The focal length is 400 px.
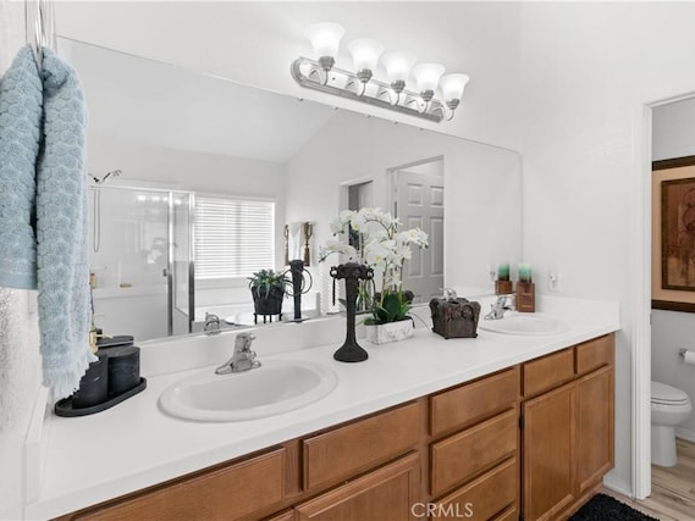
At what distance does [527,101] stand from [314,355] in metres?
2.12

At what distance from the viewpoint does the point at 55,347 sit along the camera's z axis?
1.56ft

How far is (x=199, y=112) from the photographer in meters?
1.43

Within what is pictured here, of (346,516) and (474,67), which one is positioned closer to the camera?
(346,516)

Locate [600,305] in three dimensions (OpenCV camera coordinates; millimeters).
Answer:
(1387, 247, 2159)

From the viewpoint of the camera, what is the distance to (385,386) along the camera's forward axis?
119cm

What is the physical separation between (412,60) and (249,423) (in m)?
1.74

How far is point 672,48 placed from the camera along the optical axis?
1.93 m

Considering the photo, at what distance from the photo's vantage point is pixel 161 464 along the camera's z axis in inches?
31.0

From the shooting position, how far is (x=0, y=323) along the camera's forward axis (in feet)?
1.55

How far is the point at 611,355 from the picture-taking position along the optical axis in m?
2.09

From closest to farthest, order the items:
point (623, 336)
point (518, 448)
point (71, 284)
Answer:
point (71, 284) < point (518, 448) < point (623, 336)

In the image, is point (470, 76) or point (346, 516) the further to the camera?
point (470, 76)

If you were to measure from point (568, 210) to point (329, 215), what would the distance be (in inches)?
58.8

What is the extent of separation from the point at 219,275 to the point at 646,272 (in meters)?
2.11

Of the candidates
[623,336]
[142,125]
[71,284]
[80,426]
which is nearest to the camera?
[71,284]

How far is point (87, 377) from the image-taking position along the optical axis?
1.02m

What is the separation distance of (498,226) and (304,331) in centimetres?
149

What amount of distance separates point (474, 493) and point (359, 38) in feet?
6.26

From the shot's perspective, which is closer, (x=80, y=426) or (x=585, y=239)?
(x=80, y=426)

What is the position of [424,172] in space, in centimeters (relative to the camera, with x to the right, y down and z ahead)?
(41, -46, 210)

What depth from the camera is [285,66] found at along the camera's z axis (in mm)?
1595

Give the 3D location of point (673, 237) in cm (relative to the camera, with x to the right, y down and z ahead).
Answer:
(225, -16, 270)
